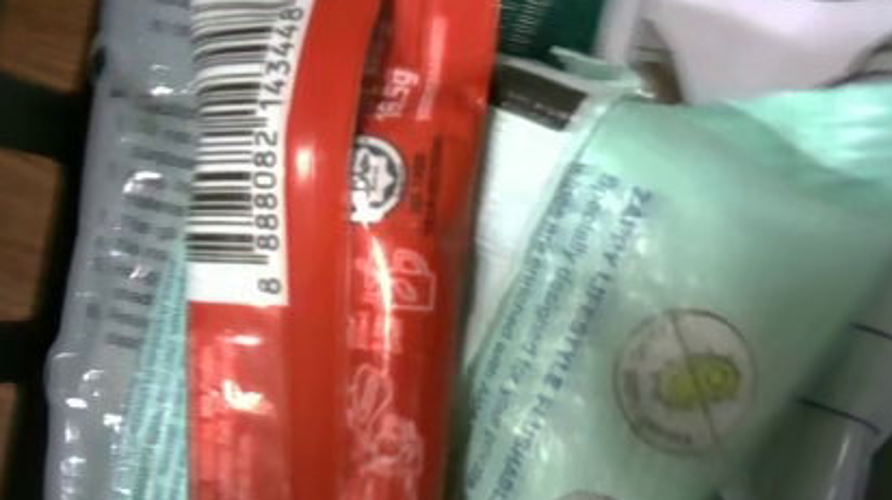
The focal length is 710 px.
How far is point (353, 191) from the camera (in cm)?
6.3
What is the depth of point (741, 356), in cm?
6.8
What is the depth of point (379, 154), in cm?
6.7
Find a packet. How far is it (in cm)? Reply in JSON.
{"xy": [254, 53], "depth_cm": 6.4}
